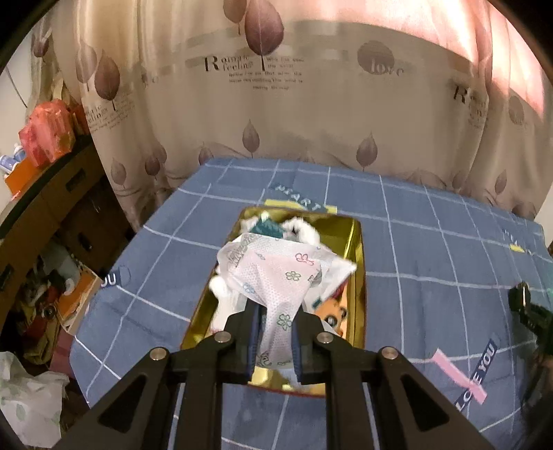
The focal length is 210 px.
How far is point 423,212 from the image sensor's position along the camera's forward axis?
0.35 metres

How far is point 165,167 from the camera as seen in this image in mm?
540

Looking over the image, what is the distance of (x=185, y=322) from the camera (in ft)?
0.80

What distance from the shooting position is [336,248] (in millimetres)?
308

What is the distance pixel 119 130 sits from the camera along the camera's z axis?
418mm

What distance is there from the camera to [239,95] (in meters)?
0.40

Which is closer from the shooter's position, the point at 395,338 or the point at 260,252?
the point at 260,252

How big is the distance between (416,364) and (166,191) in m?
0.82

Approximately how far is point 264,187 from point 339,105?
0.789ft

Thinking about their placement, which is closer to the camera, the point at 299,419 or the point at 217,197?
the point at 299,419

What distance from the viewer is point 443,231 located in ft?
1.04

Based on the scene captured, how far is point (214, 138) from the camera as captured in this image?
1.656 ft

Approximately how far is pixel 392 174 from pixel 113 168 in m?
0.75

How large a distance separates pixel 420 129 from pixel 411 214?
0.20m

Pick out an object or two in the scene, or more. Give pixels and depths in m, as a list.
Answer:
- gold rectangular tin (358, 249): 0.262 m
- white flower-print soft packet (277, 273): 0.108 m

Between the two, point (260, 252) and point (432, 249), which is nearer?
point (260, 252)

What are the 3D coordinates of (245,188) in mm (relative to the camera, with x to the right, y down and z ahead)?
(-57, -105, 433)

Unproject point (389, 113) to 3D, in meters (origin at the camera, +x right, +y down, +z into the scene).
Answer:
(0.245, -0.263, 0.340)
